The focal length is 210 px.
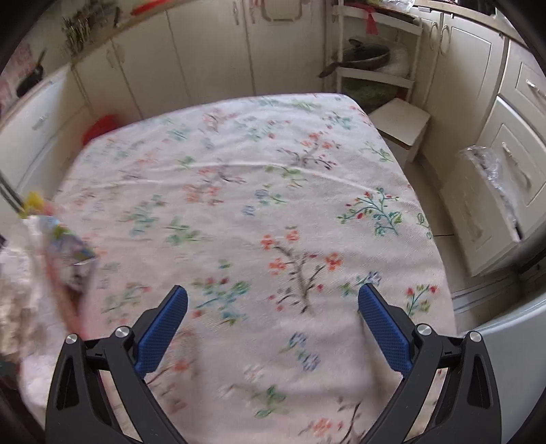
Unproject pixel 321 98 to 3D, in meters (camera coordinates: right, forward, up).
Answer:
(0.068, 0.245, 0.181)

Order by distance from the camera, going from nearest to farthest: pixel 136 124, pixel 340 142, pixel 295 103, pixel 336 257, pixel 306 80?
pixel 336 257, pixel 340 142, pixel 295 103, pixel 136 124, pixel 306 80

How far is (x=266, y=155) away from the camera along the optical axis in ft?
0.612

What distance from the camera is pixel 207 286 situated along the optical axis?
12.6 centimetres

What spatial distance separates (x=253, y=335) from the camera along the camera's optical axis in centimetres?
10.8

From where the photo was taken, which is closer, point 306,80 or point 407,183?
point 407,183

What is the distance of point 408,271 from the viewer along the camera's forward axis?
0.117 m

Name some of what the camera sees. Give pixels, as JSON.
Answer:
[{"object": "pan", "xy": [369, 58]}, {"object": "colourful wrapper", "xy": [68, 253]}]

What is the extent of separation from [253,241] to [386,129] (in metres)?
0.558

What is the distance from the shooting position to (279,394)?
87 millimetres

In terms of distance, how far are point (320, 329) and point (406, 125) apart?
26.46 inches

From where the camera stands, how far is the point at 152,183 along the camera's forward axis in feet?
0.607

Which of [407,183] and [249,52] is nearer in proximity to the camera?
[407,183]

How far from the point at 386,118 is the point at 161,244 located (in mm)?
675

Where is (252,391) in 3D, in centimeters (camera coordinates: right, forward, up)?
(-1.1, 8.9, -8.9)

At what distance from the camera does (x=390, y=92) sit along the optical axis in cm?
65.6

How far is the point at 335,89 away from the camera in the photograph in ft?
2.332

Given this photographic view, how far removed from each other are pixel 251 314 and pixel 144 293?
0.080 m
